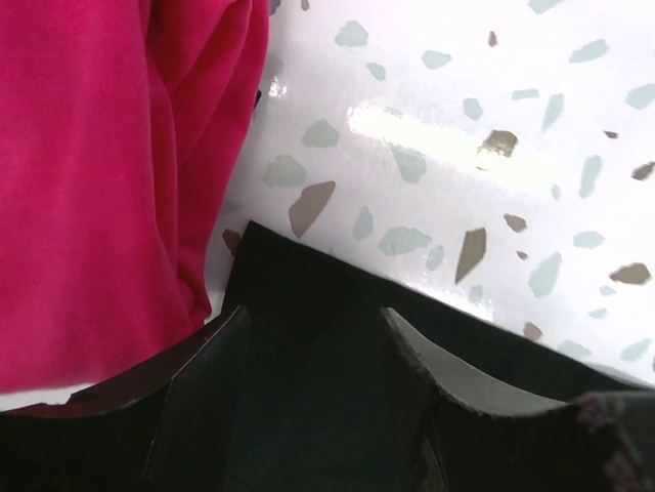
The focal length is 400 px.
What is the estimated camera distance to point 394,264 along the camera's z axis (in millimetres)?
176

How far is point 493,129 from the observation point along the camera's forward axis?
16.0 centimetres

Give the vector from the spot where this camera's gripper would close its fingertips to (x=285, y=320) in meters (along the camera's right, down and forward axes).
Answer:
(-0.014, 0.008, 0.033)

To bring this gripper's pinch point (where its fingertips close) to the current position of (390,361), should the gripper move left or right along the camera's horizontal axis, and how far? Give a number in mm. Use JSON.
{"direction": "right", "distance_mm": 25}

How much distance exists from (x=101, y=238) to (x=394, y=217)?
0.110 metres

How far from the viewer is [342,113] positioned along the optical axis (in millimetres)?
156

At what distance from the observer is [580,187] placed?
169 mm

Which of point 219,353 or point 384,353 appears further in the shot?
point 384,353

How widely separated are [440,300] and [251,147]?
0.106m

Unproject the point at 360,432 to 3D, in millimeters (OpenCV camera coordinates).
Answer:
(13, 92, 201)

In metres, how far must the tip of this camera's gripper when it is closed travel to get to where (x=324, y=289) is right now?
0.030

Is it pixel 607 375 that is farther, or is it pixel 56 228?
pixel 607 375

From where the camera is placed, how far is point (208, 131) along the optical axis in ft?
0.419

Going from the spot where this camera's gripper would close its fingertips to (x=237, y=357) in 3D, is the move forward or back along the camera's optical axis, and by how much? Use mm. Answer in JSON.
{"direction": "back", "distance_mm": 18}

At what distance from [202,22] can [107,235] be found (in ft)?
0.192

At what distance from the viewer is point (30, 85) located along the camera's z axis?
0.091 m

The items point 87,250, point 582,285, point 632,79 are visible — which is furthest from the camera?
point 582,285

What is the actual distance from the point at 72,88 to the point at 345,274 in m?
0.117

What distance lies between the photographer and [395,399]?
0.365ft

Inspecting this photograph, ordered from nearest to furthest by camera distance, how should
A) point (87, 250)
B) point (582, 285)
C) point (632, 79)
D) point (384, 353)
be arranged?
point (87, 250) → point (384, 353) → point (632, 79) → point (582, 285)

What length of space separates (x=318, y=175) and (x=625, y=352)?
0.174 meters

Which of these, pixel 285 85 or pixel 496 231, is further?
pixel 496 231

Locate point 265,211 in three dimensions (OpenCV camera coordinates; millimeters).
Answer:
(-29, -16, 166)

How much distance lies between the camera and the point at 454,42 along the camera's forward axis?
150 millimetres

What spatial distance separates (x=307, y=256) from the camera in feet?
0.565

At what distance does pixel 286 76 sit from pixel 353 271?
0.083 m

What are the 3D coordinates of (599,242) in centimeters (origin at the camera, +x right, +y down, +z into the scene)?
(11.9, -0.3, 17.7)
